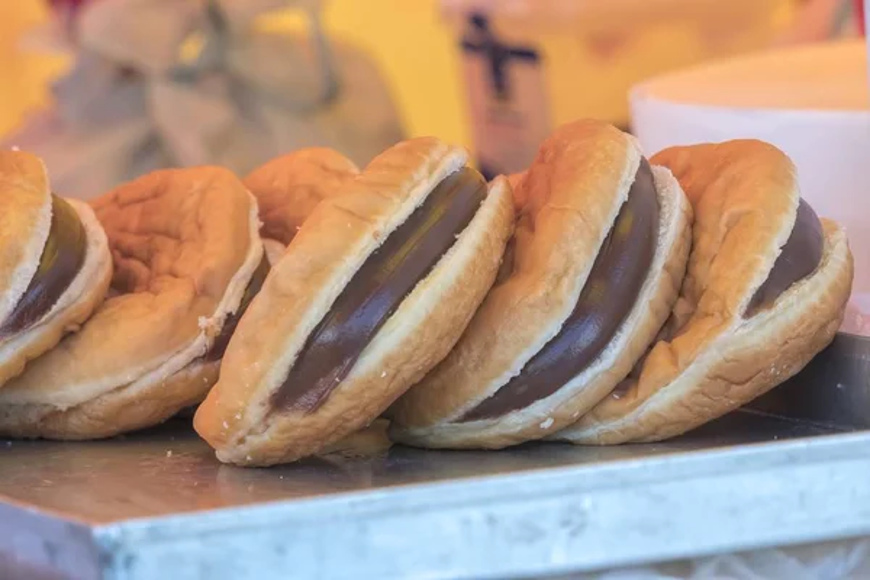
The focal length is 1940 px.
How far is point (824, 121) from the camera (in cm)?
68.7
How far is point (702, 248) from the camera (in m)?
0.561
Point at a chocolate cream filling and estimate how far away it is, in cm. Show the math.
Location: (589, 308)
Endpoints: (493, 418), (656, 195)
Size in the image = √((656 − 493)² + (418 − 195)²) = 276 px
Real size ≈ 7.7 cm
Depth = focal length × real size / size in the image = 1940 × 7.7 / 276 = 54.1 cm
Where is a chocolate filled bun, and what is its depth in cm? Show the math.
Location: (360, 306)
Endpoints: (221, 460), (476, 173)
Size in the image = √((476 − 221)² + (460 − 173)²) = 384 px
Real size ≈ 10.5 cm
Depth = focal length × real size / size in the image = 1940 × 10.5 / 384 = 53.0 cm
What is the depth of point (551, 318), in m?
0.537
